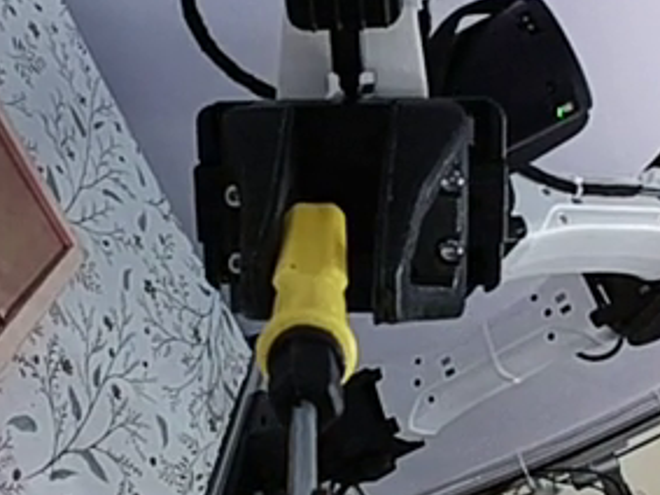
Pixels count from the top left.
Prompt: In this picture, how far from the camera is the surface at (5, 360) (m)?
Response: 0.405 meters

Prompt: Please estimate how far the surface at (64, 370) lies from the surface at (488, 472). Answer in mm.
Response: 604 millimeters

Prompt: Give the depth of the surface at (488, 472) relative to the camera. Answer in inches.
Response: 36.8 inches

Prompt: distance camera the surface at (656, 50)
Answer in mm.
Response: 774 millimeters

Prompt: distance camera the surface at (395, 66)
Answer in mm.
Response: 266 millimeters

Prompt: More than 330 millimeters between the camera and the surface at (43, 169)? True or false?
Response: true

